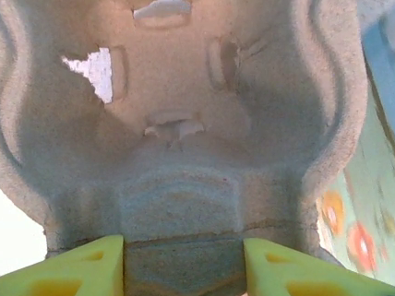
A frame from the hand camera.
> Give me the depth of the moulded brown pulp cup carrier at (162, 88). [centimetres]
14.1 centimetres
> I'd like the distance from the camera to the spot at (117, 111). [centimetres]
13.8 centimetres
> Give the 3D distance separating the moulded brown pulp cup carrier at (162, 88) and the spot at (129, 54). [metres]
0.019 metres
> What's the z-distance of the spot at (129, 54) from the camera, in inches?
5.5 inches
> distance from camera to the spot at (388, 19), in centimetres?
19.7 centimetres
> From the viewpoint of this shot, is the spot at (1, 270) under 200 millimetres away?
no
